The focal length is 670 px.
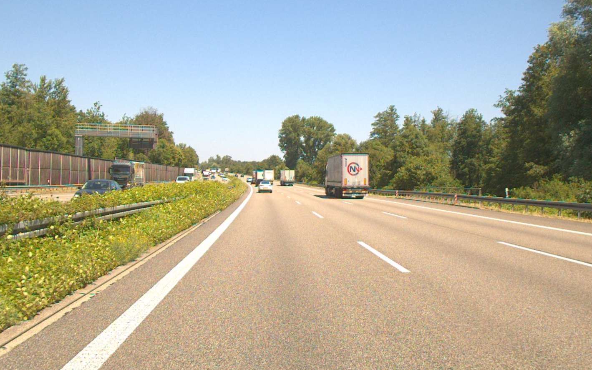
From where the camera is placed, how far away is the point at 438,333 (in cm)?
686

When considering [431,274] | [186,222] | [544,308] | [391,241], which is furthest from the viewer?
[186,222]

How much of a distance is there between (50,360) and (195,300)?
296 cm

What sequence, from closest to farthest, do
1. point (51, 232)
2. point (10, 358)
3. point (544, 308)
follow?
point (10, 358), point (544, 308), point (51, 232)

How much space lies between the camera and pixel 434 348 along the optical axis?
6265 mm

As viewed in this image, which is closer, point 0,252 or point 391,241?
point 0,252

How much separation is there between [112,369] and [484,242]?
1325 centimetres

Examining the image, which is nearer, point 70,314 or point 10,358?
point 10,358

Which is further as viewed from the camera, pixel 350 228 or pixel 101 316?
pixel 350 228

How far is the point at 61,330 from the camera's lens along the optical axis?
6838 mm

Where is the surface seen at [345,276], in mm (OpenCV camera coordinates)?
(799, 1417, 10964)

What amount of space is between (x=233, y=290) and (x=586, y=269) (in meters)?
6.49

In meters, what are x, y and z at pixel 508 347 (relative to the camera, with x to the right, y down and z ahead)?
(2.01, 1.46, 6.39)

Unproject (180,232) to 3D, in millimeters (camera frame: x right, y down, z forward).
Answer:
(-3472, 1347, 20217)

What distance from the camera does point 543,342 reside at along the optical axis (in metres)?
6.55

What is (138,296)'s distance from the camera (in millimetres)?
8867

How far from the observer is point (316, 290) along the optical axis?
9.66 metres

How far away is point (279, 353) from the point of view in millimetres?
6031

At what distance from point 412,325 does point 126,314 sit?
3.23 metres

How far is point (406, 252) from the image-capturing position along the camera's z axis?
14.9 meters

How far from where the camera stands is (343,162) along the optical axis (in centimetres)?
6096

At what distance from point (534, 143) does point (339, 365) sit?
75.6m

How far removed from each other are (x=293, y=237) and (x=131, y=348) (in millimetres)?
12697
